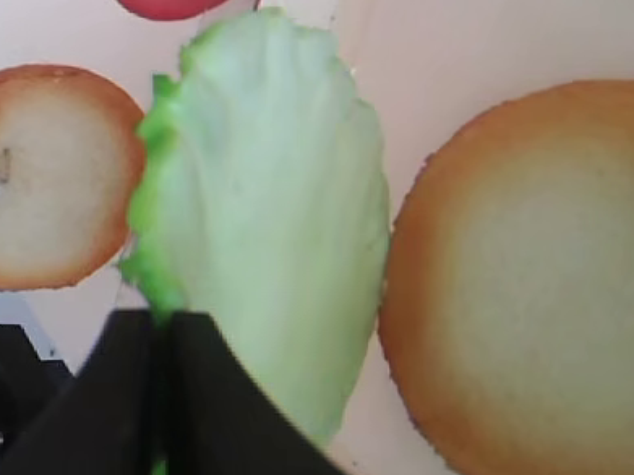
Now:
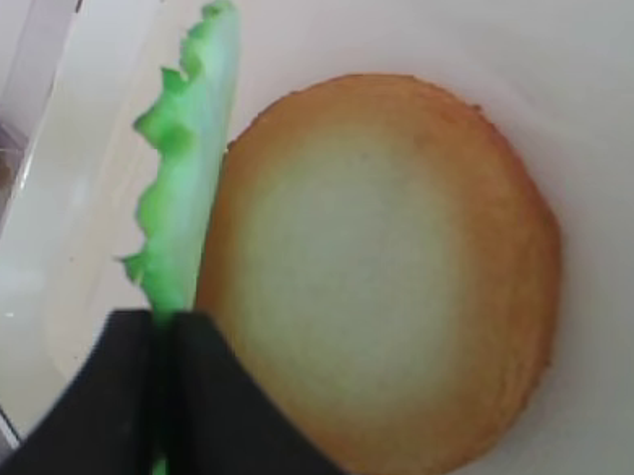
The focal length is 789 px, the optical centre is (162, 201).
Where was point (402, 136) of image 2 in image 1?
out of view
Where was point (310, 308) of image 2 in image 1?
[537, 340]
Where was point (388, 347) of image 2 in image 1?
out of view
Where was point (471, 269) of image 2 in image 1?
out of view
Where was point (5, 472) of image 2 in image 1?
on the gripper
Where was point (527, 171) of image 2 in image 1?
out of view
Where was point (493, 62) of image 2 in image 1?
out of view
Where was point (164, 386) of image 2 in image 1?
on the gripper
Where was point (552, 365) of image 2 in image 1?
out of view
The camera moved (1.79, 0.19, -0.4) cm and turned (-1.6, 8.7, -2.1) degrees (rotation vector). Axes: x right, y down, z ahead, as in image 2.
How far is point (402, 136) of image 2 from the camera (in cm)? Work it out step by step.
Same point in image 1: out of view, so can't triangulate
Depth ≈ 17.6 cm
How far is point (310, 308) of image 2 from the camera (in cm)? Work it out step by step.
Same point in image 1: (537, 340)
Lens distortion: small
Without the rotation = (537, 340) rotated by (1.6, -8.7, 2.1) degrees = (393, 321)
Disparity in x = 393 − 310 = 83 px
Pixels from centre = 393 − 162 = 231 px
Depth = (focal length × move right − pixels from centre × move ahead) / disparity = (789 × 1.79 − 231 × (-0.4)) / 83 = (1412.31 − (-92.4)) / 83 = 1504.71 / 83 = 18.1 cm
